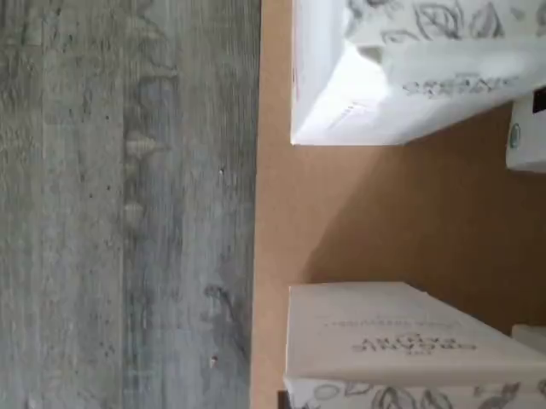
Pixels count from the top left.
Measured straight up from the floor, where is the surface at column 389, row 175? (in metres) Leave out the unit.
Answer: 0.074
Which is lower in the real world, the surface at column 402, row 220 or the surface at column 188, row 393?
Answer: surface at column 188, row 393
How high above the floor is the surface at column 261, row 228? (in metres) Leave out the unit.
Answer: 0.070
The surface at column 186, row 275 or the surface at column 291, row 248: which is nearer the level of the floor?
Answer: surface at column 186, row 275
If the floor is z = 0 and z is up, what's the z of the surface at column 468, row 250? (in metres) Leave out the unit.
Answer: 0.077
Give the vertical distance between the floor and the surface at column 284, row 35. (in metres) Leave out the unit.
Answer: 0.073
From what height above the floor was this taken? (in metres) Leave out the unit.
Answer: 0.369
